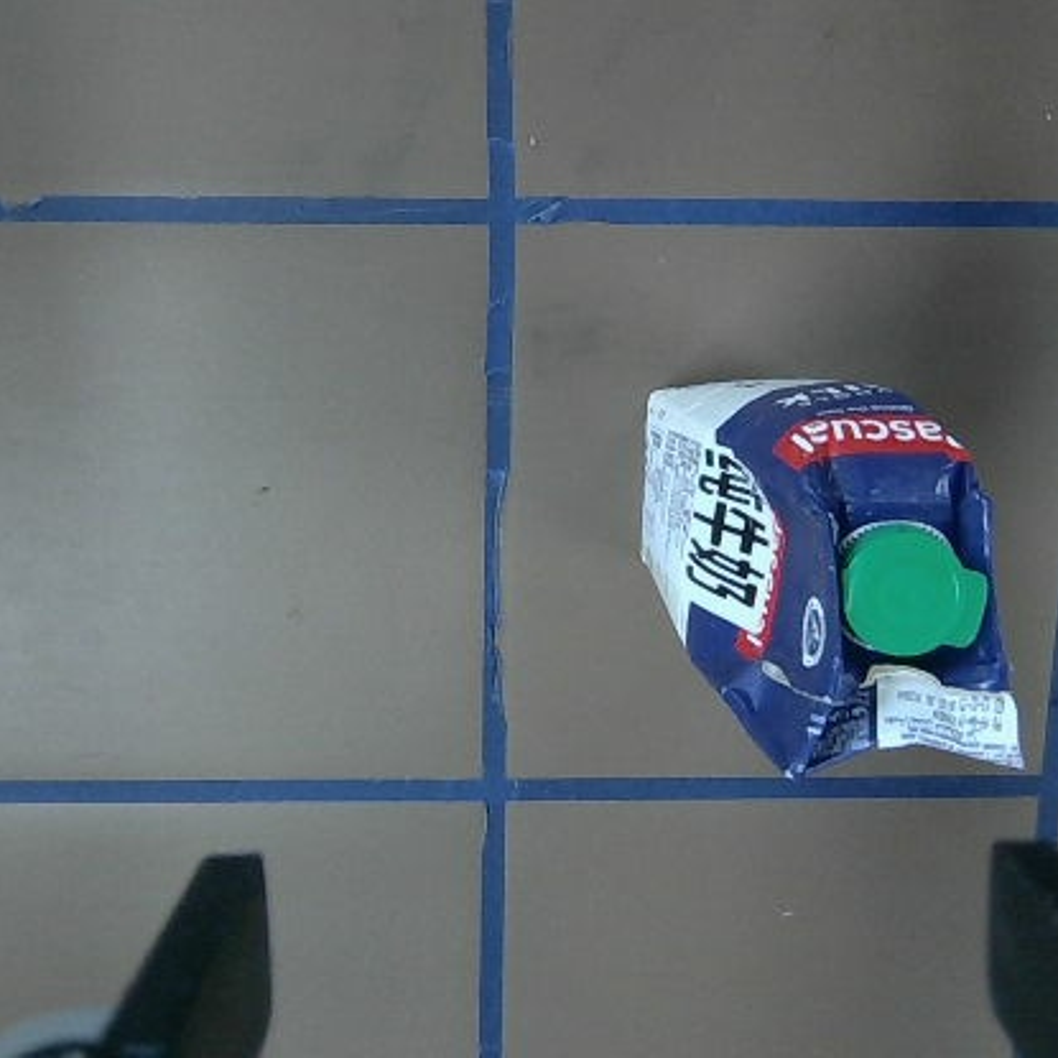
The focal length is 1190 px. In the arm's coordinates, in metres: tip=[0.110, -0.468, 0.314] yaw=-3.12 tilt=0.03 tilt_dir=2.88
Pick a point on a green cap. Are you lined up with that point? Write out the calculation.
Green cap: at (916, 600)
Going straight down, the gripper lands at: (542, 496)
Gap right in the image ≈ 0.084 m
Gap up in the image ≈ 0.003 m
Image right, in the arm's axes = (cos(yaw), sin(yaw)) = (cos(-3.12), sin(-3.12)) = (-1.000, -0.022)
Image up, in the arm's axes = (-sin(yaw), cos(yaw)) = (0.022, -1.000)
Move = gap right × image right + gap up × image up = 0.084 × (-1.000, -0.022) + 0.003 × (0.022, -1.000) = (-0.084, -0.005) m
New position = tip + move = (0.110, -0.468) + (-0.084, -0.005) = (0.026, -0.473) m
Distance to move = √((-0.084)² + (-0.005)²) = 0.084 m
Lined up (within 0.02 m)? 0.084 ≥ 0.02, so no
